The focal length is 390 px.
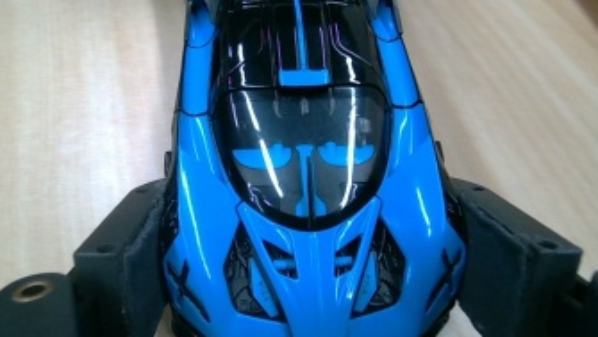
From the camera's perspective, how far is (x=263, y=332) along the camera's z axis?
0.225 ft

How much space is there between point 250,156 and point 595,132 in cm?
11.9

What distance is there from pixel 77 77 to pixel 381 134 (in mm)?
107

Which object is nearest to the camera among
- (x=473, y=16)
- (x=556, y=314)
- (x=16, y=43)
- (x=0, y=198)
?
(x=556, y=314)

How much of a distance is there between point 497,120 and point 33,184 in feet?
0.481

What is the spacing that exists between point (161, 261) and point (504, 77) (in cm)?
12.8

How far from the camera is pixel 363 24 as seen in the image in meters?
0.088

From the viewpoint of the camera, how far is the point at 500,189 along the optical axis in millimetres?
120

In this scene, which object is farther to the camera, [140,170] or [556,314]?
[140,170]

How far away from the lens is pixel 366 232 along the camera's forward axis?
0.073m

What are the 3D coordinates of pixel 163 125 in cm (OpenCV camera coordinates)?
(-4.3, -1.4, 12.1)

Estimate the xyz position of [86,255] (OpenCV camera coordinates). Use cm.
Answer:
(-3.4, 1.4, 5.9)

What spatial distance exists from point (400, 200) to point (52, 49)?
5.16 inches

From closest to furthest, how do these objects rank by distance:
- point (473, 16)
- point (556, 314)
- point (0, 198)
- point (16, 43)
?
point (556, 314)
point (0, 198)
point (16, 43)
point (473, 16)

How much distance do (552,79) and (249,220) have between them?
12.6 centimetres

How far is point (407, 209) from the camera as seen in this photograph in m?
0.076

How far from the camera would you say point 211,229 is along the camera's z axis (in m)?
0.073

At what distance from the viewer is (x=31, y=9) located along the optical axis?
0.461 feet

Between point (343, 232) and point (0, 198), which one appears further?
point (0, 198)

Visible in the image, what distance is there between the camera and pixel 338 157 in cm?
7.7

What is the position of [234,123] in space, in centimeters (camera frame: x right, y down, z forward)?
(-1.3, -0.9, 7.8)

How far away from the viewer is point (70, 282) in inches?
2.29
